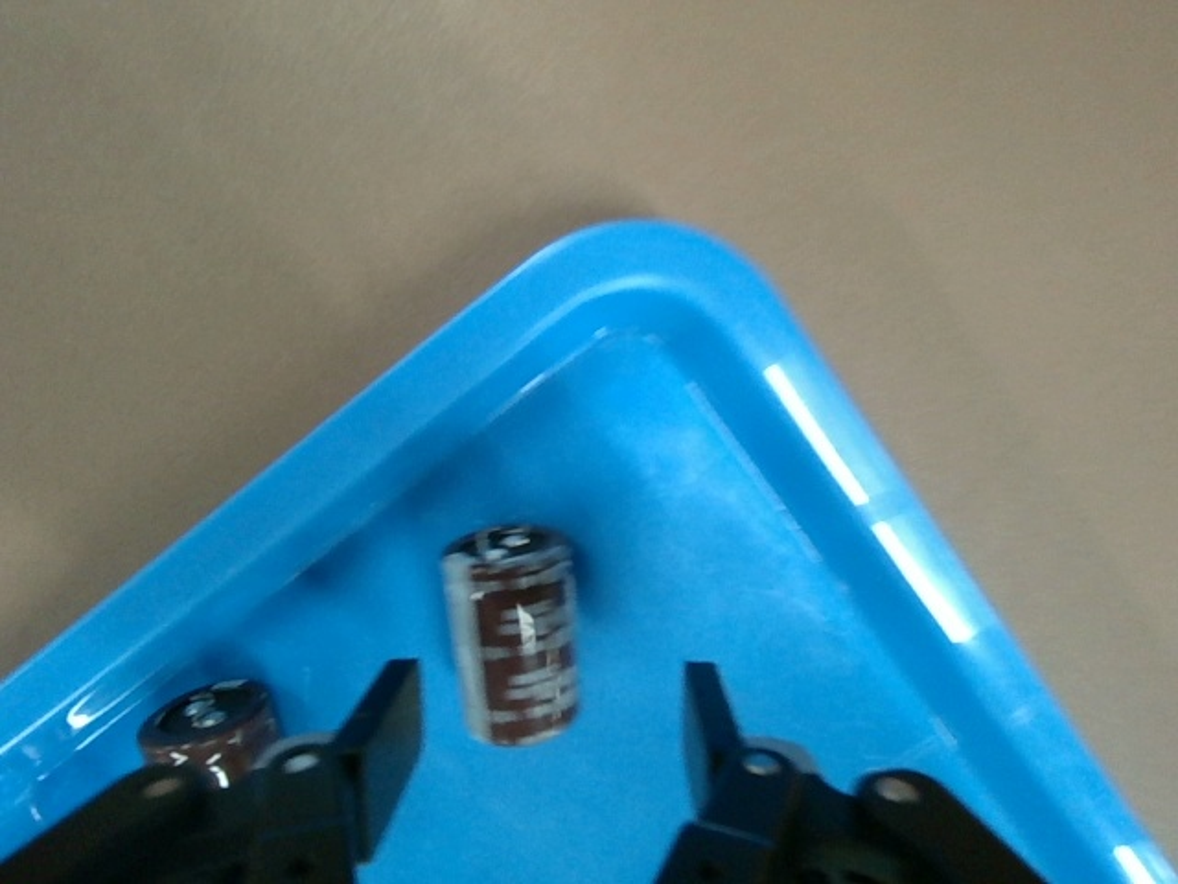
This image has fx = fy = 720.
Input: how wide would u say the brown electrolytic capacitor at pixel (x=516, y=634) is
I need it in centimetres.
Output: 3.0 centimetres
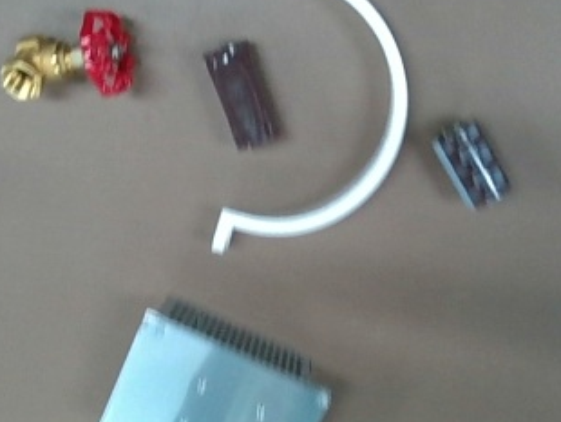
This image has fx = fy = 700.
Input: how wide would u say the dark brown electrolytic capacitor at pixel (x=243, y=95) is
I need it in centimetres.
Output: 3.0 centimetres
